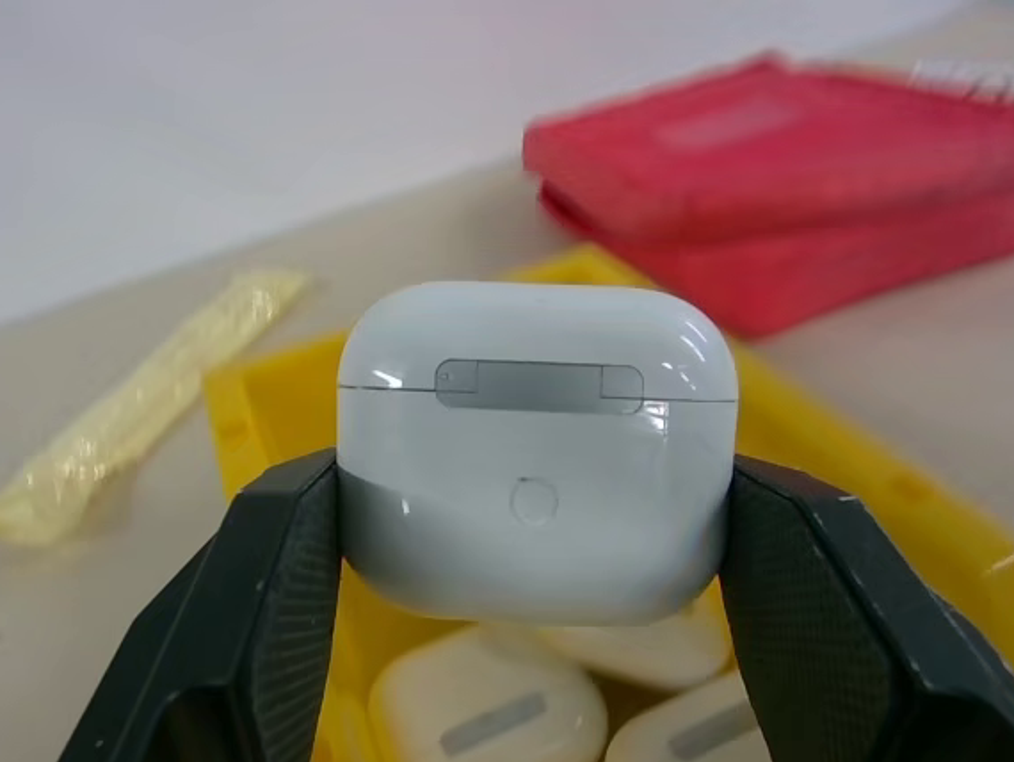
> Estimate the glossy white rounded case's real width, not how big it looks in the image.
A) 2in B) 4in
A
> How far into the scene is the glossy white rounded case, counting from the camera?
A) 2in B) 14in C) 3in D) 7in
C
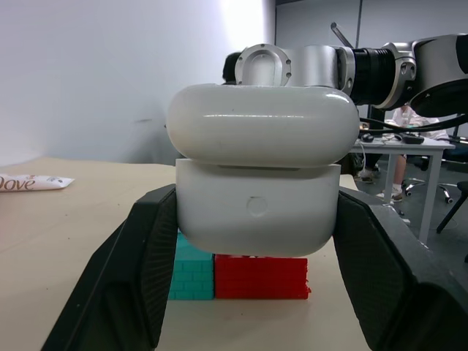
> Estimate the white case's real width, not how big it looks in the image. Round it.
1in
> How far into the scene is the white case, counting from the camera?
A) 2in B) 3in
B
